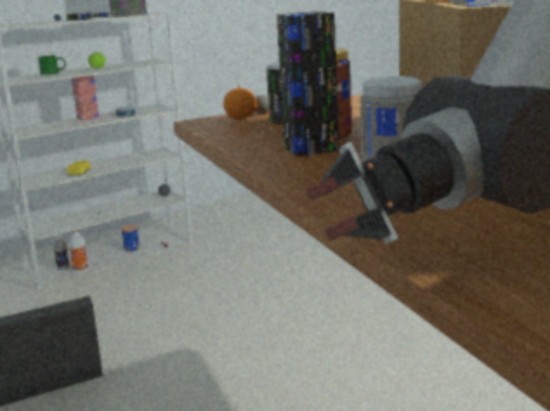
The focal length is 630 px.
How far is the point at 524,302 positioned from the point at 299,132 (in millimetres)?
497

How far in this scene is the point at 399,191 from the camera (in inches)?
19.72

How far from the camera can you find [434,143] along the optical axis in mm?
518

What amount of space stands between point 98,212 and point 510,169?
255.4 centimetres

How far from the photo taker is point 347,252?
26.68 inches

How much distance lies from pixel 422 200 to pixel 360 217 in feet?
0.181

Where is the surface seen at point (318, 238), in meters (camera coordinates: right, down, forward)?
(0.051, 0.037, 0.739)

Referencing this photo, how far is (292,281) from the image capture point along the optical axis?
8.666 feet

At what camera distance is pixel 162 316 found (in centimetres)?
244.4

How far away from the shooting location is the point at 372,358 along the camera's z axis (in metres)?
2.116

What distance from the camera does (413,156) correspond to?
1.661ft

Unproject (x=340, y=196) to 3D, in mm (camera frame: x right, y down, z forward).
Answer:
(83, -12, 795)

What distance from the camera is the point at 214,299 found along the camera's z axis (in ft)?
8.349

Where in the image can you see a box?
(307, 82)
